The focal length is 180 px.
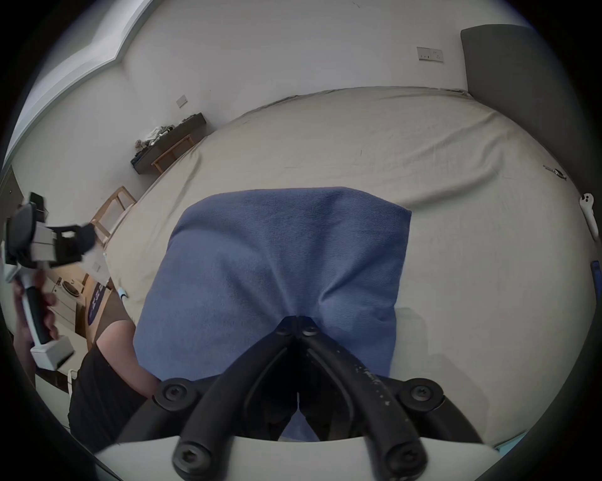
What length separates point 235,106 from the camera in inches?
47.76

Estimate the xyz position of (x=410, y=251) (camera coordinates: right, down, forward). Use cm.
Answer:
(9.8, 1.0, 14.0)

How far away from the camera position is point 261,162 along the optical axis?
0.355 m

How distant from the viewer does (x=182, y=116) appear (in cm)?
136.2

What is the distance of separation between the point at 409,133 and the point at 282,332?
395 mm

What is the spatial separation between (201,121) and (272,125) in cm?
141.2

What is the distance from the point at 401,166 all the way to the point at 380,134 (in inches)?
5.25

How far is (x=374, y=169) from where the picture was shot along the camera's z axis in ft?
0.737

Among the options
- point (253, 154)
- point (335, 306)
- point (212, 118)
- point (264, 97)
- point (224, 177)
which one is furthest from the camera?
point (212, 118)

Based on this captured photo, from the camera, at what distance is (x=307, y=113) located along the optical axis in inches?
22.09

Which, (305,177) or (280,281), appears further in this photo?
(305,177)

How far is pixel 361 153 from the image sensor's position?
0.856 feet

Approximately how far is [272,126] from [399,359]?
28.33 inches

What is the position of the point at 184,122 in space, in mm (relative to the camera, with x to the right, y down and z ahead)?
(-1107, -1125, 1192)

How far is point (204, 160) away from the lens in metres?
0.581

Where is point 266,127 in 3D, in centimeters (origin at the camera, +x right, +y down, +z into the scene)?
(-13.5, -44.1, 59.0)

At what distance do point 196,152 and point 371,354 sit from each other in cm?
112.4

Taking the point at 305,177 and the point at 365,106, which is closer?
the point at 305,177

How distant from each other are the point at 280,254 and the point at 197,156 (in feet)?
2.900

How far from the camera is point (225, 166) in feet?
1.395

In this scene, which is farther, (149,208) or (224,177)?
(149,208)

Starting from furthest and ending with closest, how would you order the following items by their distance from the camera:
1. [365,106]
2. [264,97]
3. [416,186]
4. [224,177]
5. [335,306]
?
[264,97], [365,106], [224,177], [416,186], [335,306]

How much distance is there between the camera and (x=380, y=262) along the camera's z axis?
11.6 cm
